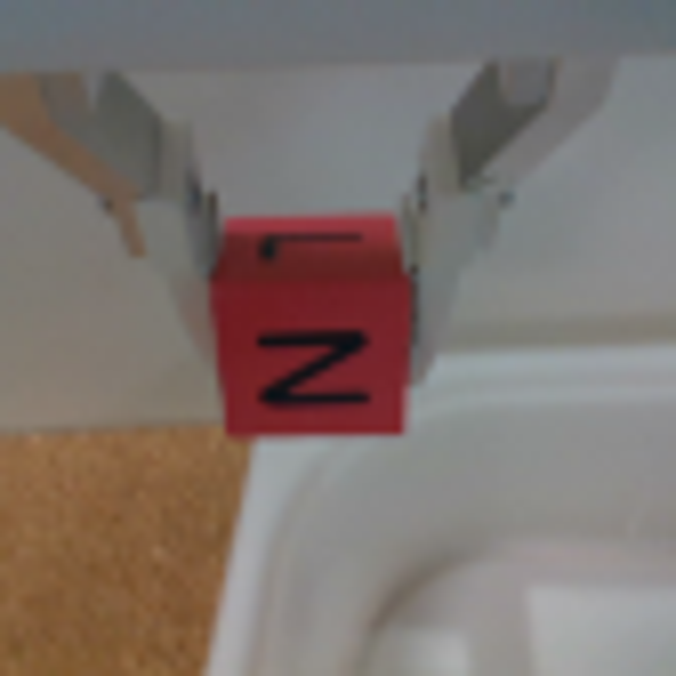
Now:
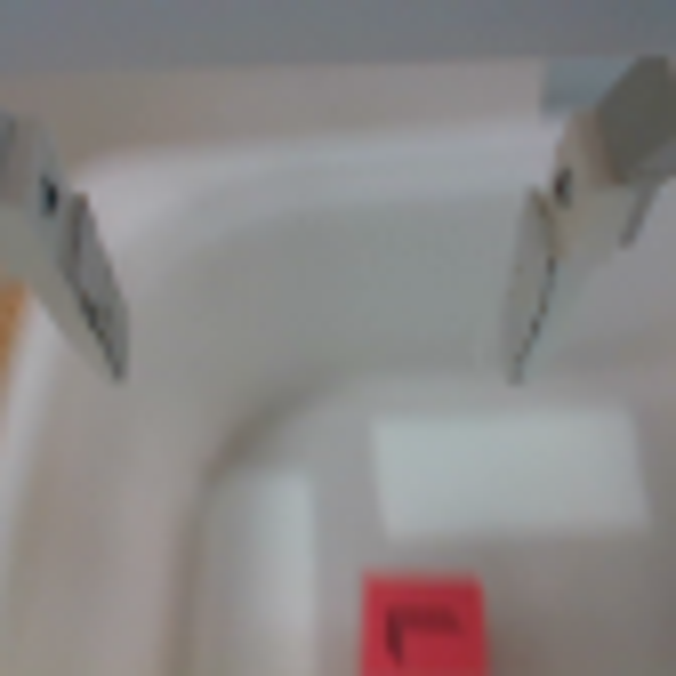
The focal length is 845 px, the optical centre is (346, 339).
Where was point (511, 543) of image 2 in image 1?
out of view
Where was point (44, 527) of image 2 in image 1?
out of view
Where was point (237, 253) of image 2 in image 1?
[413, 448]
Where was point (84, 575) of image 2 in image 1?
out of view
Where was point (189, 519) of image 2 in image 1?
out of view
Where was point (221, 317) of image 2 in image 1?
[394, 502]
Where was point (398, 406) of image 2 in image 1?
[552, 580]
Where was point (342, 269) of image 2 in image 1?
[506, 460]
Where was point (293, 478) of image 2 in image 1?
[454, 649]
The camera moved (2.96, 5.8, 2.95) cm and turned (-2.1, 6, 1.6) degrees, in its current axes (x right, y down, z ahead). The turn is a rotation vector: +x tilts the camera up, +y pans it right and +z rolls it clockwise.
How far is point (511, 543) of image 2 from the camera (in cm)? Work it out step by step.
Same point in image 1: out of view, so can't triangulate
Depth ≈ 29.2 cm
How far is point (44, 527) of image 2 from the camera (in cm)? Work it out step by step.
Same point in image 1: out of view, so can't triangulate
Depth ≈ 22.5 cm
